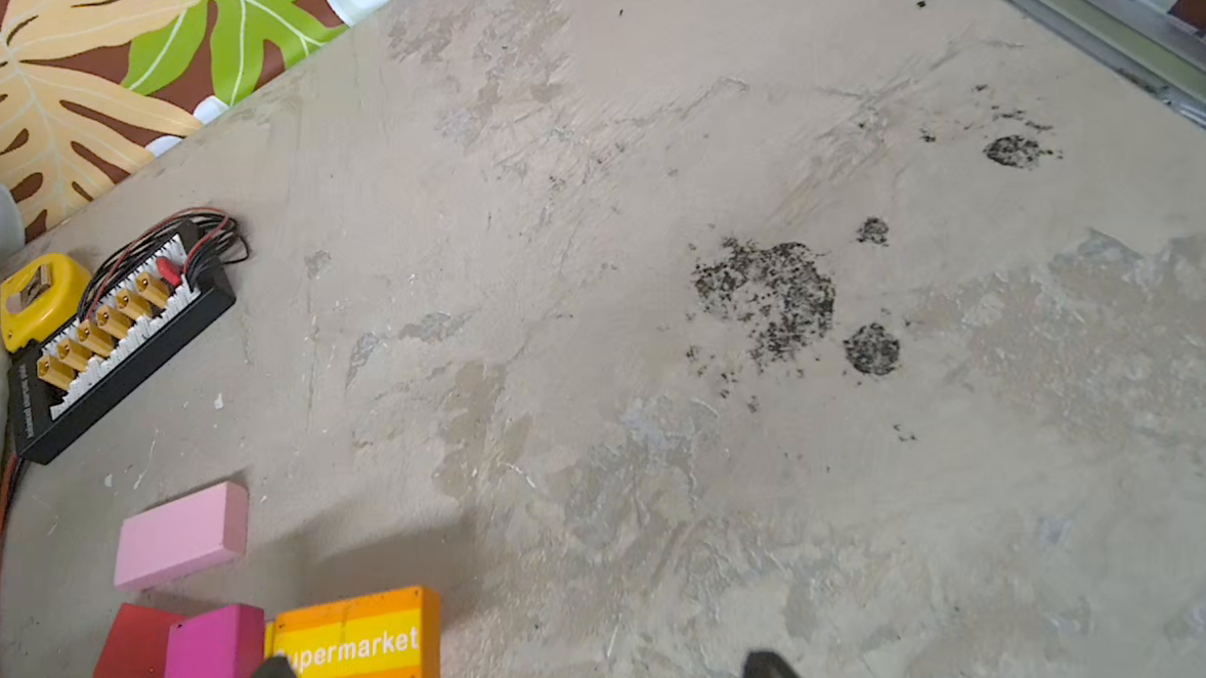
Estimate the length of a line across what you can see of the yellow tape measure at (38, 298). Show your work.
True size ≈ 6.0 cm
Edges: (0, 327), (82, 266)
Size in the image = √((82 − 0)² + (327 − 266)²) = 102 px
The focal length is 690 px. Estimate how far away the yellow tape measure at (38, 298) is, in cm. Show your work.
Depth = focal length × true size / size in the image = 690 × 6.0 / 102 = 40.6 cm
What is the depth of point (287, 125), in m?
0.460
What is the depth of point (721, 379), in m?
0.268
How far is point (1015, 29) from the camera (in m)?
0.292
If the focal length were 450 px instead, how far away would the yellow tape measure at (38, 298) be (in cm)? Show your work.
Depth = focal length × true size / size in the image = 450 × 6.0 / 102 = 26.5 cm
